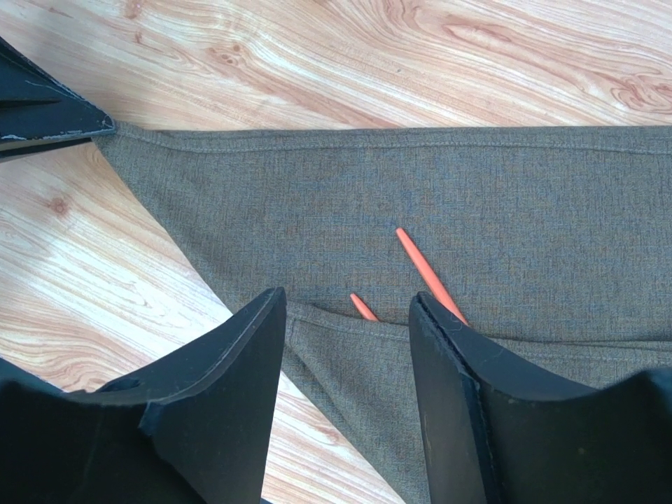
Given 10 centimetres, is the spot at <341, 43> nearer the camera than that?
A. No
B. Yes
A. No
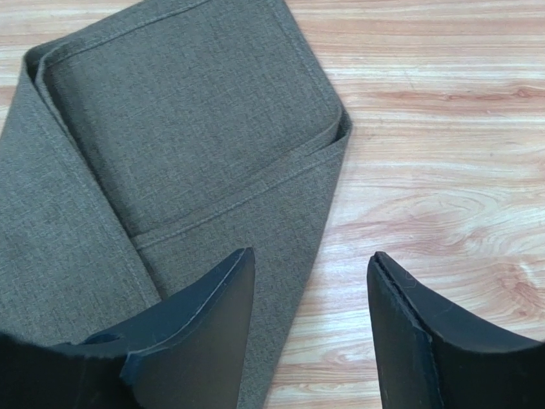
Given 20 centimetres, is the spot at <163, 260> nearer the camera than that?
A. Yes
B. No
B. No
